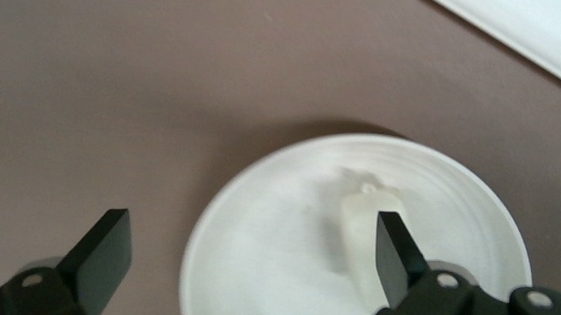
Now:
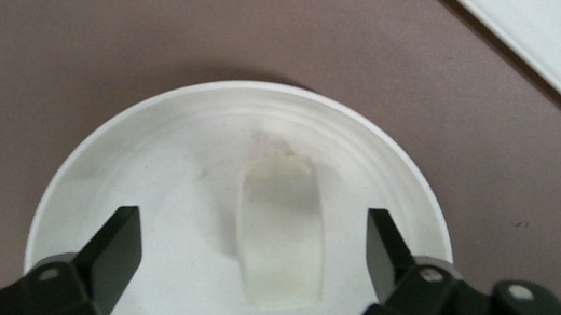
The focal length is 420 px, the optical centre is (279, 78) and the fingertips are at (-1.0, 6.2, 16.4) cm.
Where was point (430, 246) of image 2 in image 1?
[508, 248]
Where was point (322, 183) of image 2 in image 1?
[406, 205]
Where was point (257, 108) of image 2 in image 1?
[345, 152]
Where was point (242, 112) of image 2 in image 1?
[333, 157]
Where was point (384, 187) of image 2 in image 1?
[459, 202]
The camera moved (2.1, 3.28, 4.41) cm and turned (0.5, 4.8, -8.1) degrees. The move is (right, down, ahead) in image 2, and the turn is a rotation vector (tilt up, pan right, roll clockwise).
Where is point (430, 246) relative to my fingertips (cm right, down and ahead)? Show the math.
Match in image 1: (508, 248)
Lens distortion: small
With the camera's turn undone = (508, 248) rotated by (-0.5, -4.8, 8.1) degrees = (440, 273)
Shift in y = 273 − 246 = 27 px
Pixels from centre = 273 − 78 = 195 px
Depth = (focal length × move down − pixels from centre × move ahead) ÷ shift = (420 × 3.28 − 195 × 4.41) ÷ 27 = (1377.6 − 859.95) ÷ 27 = 517.65 ÷ 27 = 19.2 cm
Right of the camera = (x − centre x) × depth ÷ focal length = (430 − 279) × 19.2 ÷ 420 = 6.9 cm
Down from the camera = (y − centre y) × depth ÷ focal length = (246 − 78) × 19.2 ÷ 420 = 7.7 cm
Offset = (right, down, depth) − fingertips = (6.9, 7.7, 19.2) − (-1.0, 6.2, 16.4) = (7.9, 1.5, 2.8) cm
Would the fingertips close on that exact spot? no
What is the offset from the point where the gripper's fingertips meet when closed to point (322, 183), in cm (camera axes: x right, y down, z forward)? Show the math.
Match in image 1: (406, 205)
Lens distortion: small
With the camera's turn undone = (406, 205) rotated by (-0.5, -4.8, 8.1) degrees = (350, 220)
Shift in y = 220 − 183 = 37 px
Pixels from centre = 220 − 78 = 142 px
Depth = (focal length × move down − pixels from centre × move ahead) ÷ shift = (420 × 3.28 − 142 × 4.41) ÷ 37 = (1377.6 − 626.22) ÷ 37 = 751.38 ÷ 37 = 20.3 cm
Right of the camera = (x − centre x) × depth ÷ focal length = (322 − 279) × 20.3 ÷ 420 = 2.1 cm
Down from the camera = (y − centre y) × depth ÷ focal length = (183 − 78) × 20.3 ÷ 420 = 5.1 cm
Offset = (right, down, depth) − fingertips = (2.1, 5.1, 20.3) − (-1.0, 6.2, 16.4) = (3.1, -1.1, 3.9) cm
Would the fingertips close on that exact spot? no
